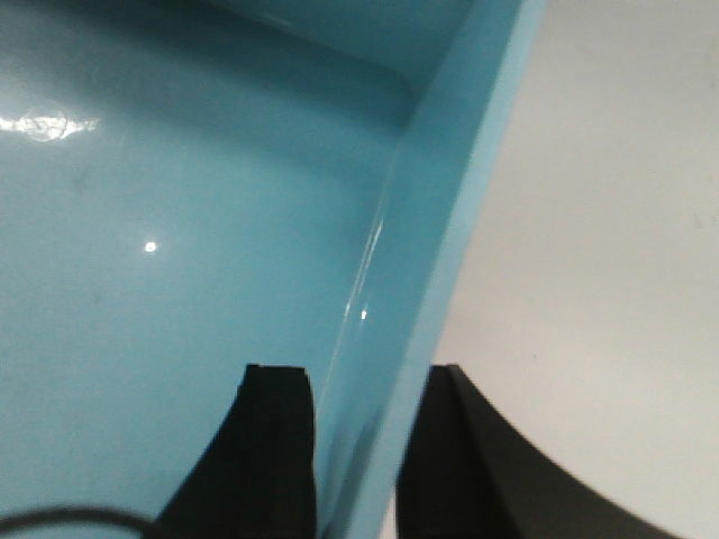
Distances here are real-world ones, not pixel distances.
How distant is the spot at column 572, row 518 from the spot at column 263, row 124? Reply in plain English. The 3D distance between the spot at column 263, row 124 and the spot at column 572, row 518 comes to 15.7 cm.
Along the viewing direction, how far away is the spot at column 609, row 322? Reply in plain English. The camera sees the spot at column 609, row 322 at a depth of 23.5 cm.
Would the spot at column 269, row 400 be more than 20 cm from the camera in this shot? no
